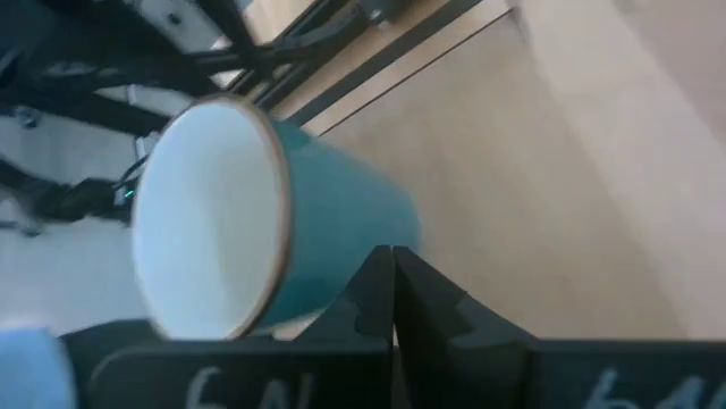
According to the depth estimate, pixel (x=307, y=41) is 0.452 meters from the camera.
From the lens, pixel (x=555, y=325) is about 0.171 meters away.
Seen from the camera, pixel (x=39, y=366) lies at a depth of 0.572 meters.
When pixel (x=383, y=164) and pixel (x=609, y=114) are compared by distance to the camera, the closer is pixel (x=383, y=164).
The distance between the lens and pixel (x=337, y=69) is 0.463 meters.
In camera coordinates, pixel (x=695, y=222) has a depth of 0.257 meters.
